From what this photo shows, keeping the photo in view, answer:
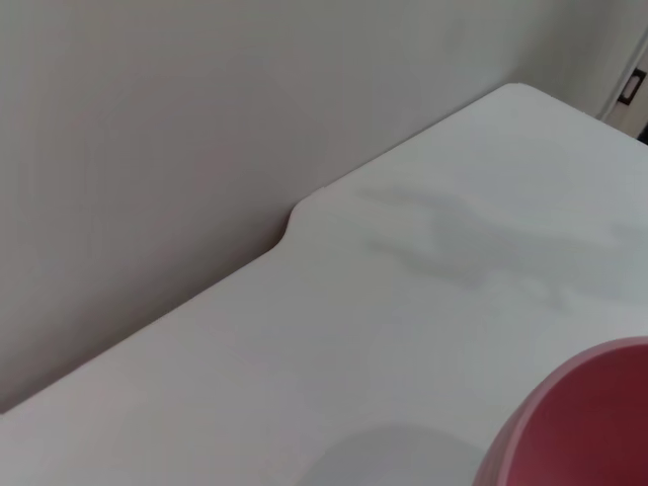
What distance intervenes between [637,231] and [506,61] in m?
0.241

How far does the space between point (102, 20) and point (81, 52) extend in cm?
1.6

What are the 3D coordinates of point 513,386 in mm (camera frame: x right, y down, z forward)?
(119, 86, 378)

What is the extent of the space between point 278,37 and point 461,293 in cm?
20.9

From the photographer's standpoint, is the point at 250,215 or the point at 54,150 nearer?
the point at 54,150

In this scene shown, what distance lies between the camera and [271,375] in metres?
0.354

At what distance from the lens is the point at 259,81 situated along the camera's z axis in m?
0.363

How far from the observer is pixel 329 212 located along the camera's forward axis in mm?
474

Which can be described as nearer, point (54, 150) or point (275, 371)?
point (54, 150)

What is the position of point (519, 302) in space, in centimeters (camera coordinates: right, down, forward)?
(14.1, 4.0, 43.3)

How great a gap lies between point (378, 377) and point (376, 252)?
0.362 ft

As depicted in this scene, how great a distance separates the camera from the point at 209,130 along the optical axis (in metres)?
0.353

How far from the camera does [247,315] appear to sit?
1.264 feet

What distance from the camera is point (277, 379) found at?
1.157 feet

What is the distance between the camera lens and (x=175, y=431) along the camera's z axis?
12.58 inches

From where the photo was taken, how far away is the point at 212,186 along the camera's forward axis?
15.11 inches

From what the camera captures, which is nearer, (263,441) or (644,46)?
(263,441)

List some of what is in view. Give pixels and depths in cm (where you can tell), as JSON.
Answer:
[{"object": "white table", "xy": [385, 335], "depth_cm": 39.0}, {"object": "plain grey wall", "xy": [204, 133], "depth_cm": 35.1}, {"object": "pink bowl", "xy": [587, 426]}]
